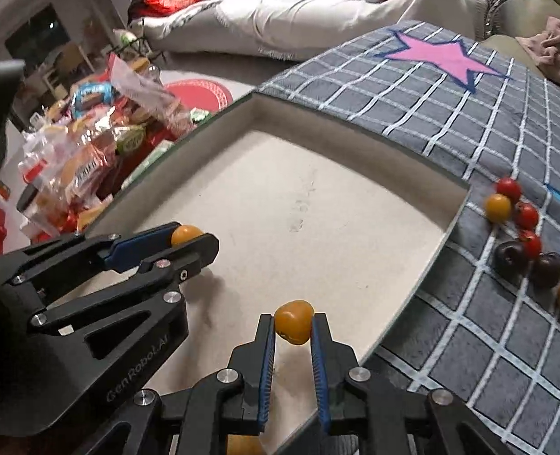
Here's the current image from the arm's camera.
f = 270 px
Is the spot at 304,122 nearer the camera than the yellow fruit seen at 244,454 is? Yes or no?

No

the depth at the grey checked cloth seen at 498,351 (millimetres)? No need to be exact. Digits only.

114

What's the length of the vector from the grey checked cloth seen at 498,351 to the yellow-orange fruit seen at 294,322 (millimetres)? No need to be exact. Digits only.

131

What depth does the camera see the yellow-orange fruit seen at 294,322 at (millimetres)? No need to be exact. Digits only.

112

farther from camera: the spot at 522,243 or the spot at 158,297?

spot at 522,243

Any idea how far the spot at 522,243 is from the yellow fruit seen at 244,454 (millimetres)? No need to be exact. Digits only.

206

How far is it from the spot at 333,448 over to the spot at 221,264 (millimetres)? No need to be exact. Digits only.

135

